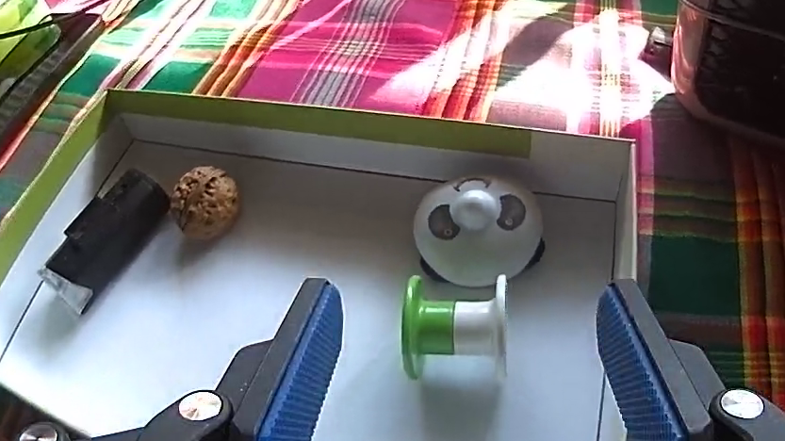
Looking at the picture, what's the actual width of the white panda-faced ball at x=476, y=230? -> ~4 cm.
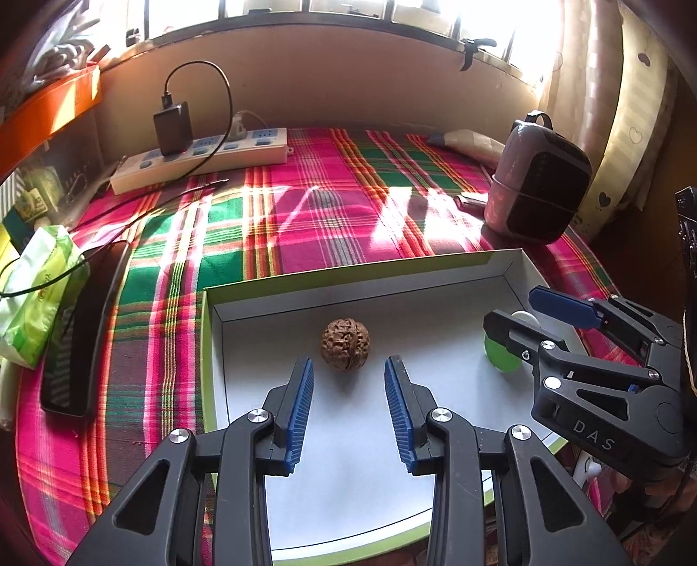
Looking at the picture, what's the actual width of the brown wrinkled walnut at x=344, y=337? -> ~3 cm.
